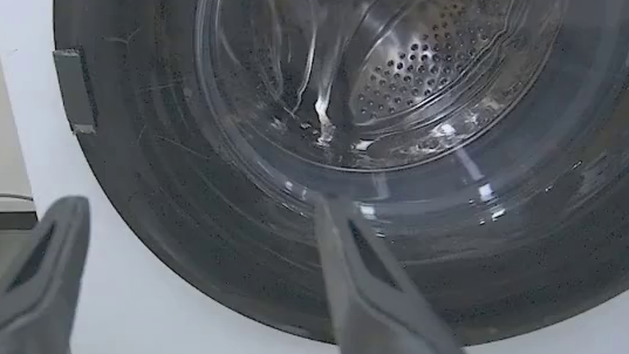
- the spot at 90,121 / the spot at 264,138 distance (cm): 15
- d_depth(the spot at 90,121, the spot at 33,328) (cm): 32
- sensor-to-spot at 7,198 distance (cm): 106
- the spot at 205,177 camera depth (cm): 45
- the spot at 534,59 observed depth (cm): 49
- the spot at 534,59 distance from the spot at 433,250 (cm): 17
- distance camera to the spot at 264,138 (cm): 48
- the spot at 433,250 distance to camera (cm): 49
